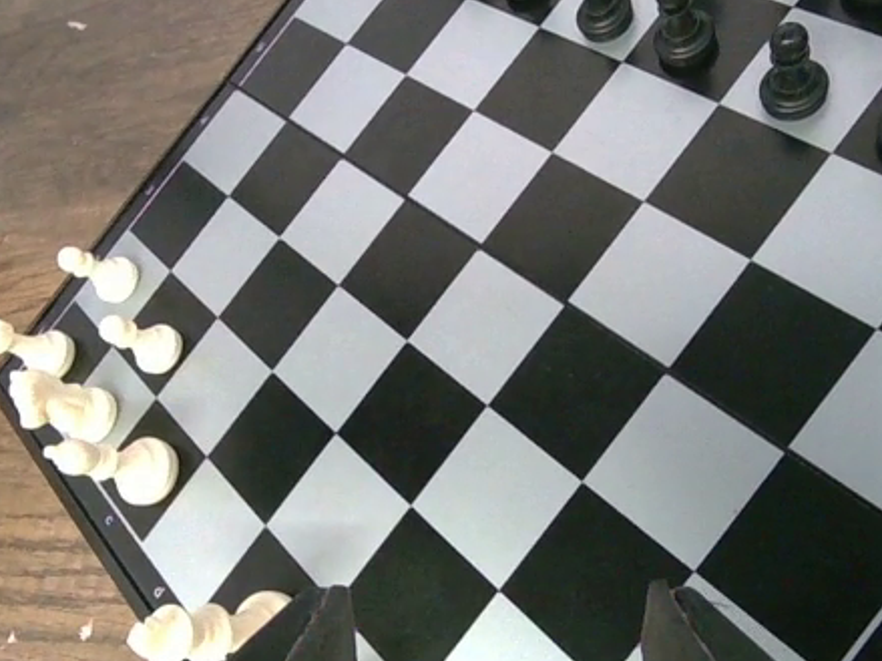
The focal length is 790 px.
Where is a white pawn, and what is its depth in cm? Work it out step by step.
Pixel: (141, 469)
Edge pixels: (63, 473), (178, 470)
Apparent size = sqrt((178 - 63)^2 + (473 - 470)^2) = 115 px
Real size: about 3.0 cm
Distance = focal length * real size / apparent size = 790 * 3.0 / 115 = 20.6 cm
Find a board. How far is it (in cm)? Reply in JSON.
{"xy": [553, 328], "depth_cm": 19.6}
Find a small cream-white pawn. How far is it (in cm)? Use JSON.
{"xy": [115, 278], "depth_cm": 26.1}
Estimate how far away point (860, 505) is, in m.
0.157
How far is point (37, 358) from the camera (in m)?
0.259
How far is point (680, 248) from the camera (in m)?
0.190
